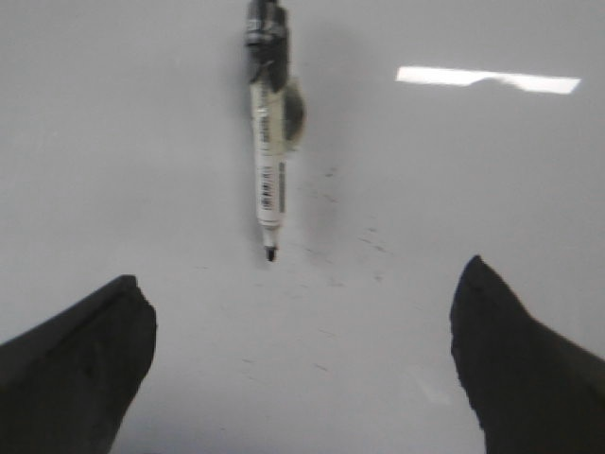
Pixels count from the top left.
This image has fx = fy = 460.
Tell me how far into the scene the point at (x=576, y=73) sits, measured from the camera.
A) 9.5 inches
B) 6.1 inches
A)
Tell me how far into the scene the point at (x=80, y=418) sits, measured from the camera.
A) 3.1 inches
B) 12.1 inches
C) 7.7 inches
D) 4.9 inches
A)
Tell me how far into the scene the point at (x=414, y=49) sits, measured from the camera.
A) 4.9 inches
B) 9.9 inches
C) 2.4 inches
B)
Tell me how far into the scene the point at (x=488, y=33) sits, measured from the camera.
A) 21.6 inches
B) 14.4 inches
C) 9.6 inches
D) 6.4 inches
C)
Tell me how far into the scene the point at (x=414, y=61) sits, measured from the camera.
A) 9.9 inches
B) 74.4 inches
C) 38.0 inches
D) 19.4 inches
A)
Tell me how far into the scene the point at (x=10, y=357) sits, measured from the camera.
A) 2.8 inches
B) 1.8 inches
A)
